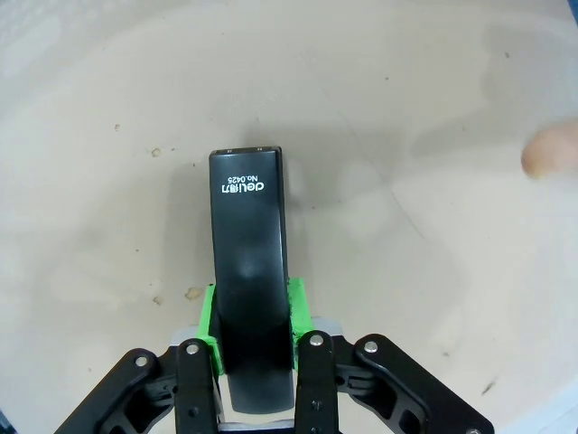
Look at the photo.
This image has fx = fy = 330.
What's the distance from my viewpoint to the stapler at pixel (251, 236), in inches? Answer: 5.0 inches
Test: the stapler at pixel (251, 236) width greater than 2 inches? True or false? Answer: False
